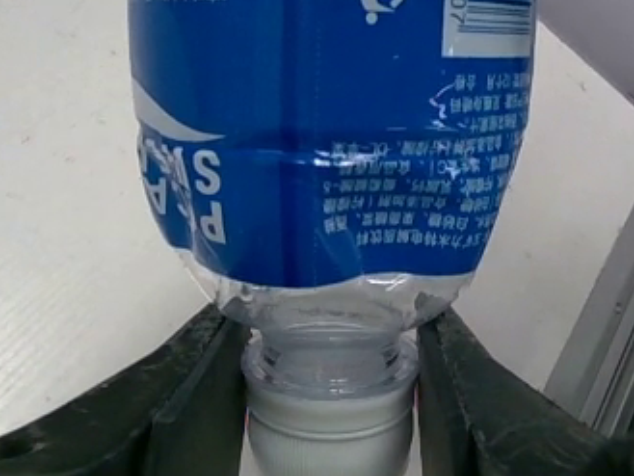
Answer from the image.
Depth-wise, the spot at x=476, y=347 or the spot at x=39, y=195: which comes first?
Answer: the spot at x=476, y=347
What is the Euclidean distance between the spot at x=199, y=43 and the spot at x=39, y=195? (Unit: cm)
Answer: 29.4 cm
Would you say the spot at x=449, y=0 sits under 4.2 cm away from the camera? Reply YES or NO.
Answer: NO
